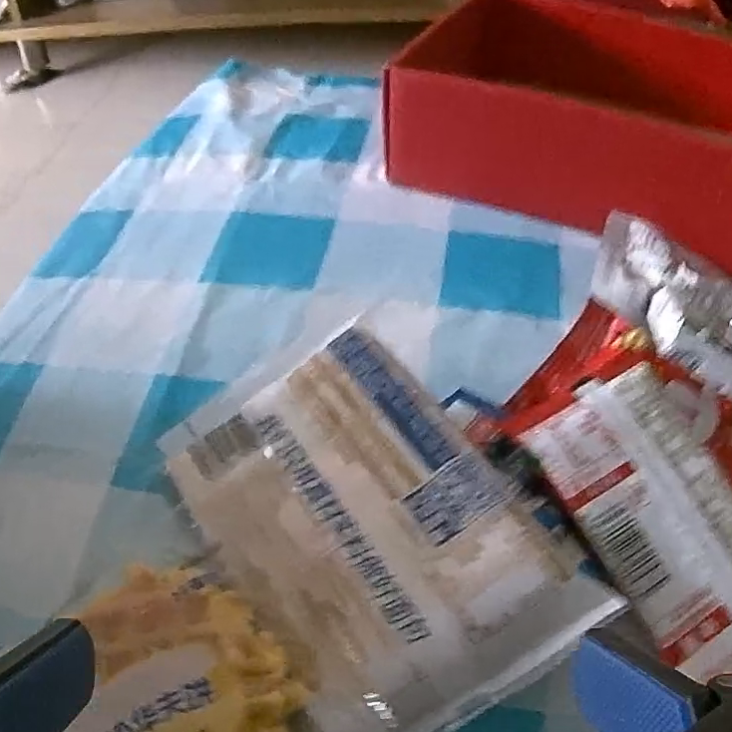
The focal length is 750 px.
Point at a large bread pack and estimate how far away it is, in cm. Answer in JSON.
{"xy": [390, 508], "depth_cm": 22.7}
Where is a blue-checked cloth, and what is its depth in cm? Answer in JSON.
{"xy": [162, 256], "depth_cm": 34.9}
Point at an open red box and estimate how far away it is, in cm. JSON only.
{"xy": [650, 127], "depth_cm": 28.6}
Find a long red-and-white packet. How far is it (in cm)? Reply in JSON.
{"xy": [658, 528], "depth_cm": 22.7}
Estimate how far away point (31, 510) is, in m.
0.272
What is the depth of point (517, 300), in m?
0.319
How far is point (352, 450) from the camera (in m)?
0.239
